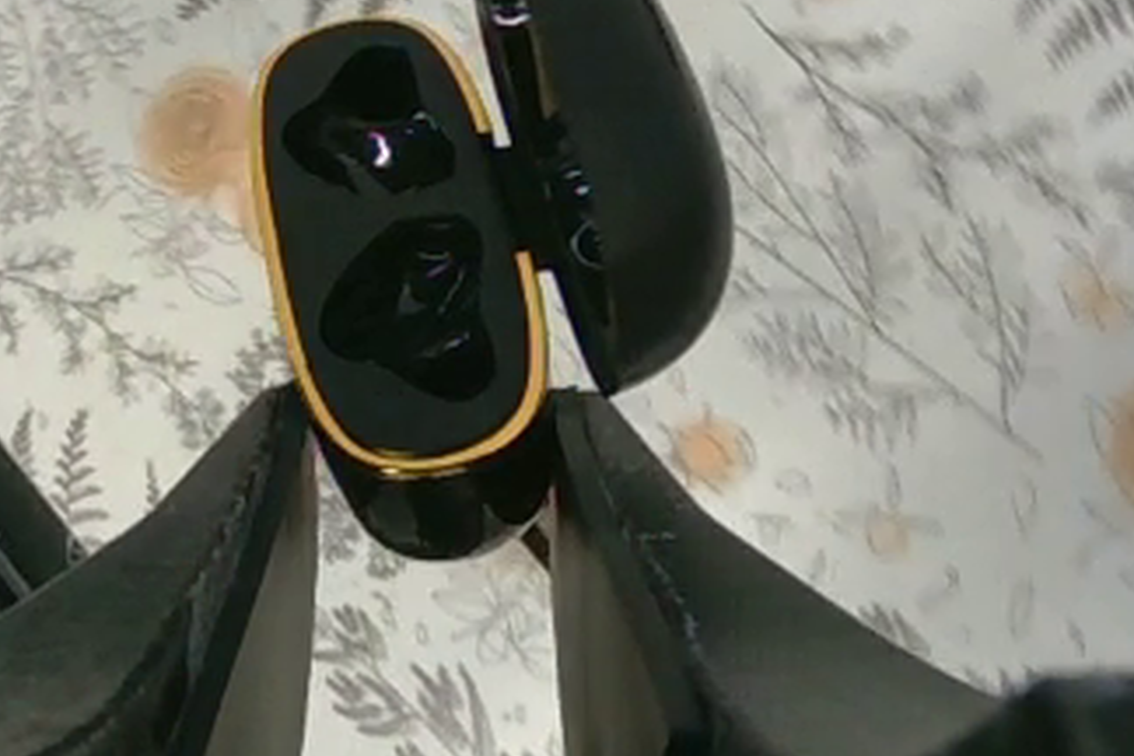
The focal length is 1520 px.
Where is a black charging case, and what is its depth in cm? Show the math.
Position in the image: (432, 204)
Endpoints: (295, 371), (687, 66)
Size in the image = sqrt((687 - 295)**2 + (371 - 66)**2) = 497 px
Real size ~ 4.3 cm
Distance = focal length * real size / size in the image = 1520 * 4.3 / 497 = 13.2 cm
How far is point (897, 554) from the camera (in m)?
0.371
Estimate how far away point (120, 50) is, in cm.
48.1
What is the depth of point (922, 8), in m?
0.392
